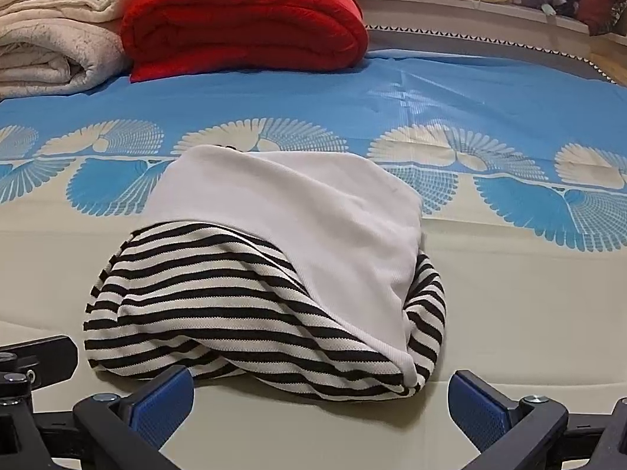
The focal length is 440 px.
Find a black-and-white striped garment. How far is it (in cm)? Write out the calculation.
Location: (209, 298)
Edge pixels: (258, 378), (273, 245)
Span in the image = sqrt((273 - 258)^2 + (378 - 245)^2) = 134 px
Real span: about 10.6 cm
Depth = focal length * real span / span in the image = 440 * 10.6 / 134 = 34.8 cm
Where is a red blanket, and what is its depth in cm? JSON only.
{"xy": [274, 17], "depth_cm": 83.6}
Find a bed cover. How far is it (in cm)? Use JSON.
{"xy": [602, 261], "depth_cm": 44.8}
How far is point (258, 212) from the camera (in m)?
0.380
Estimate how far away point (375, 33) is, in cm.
120.2
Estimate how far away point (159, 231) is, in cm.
35.8
